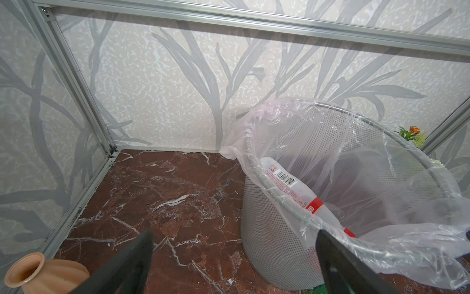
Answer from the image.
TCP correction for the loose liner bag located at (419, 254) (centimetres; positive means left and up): (-16, -5)
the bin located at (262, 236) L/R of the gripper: right
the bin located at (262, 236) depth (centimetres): 28
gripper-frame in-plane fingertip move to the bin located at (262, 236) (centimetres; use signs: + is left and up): (-5, -16)
